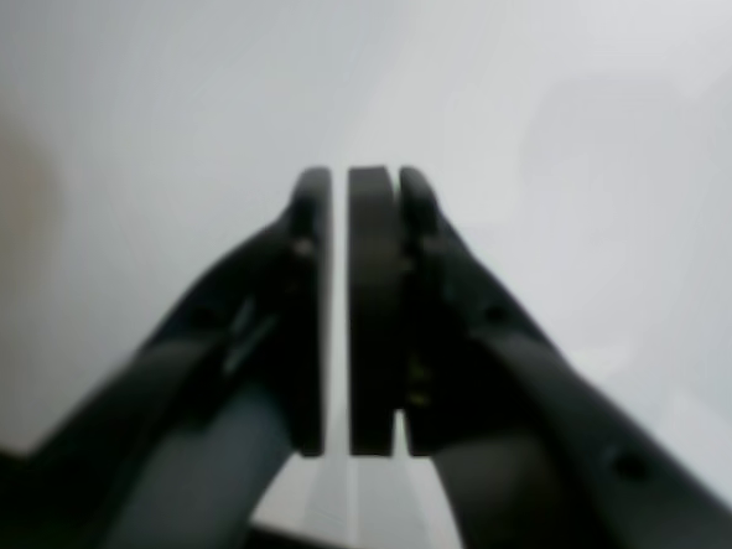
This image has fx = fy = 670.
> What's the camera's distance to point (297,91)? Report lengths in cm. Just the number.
19.3
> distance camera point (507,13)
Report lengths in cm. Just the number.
20.7
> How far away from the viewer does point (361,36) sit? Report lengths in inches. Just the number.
7.9
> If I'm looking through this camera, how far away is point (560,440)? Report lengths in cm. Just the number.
6.4
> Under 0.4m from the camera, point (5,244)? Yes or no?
Yes
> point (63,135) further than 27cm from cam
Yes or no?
No
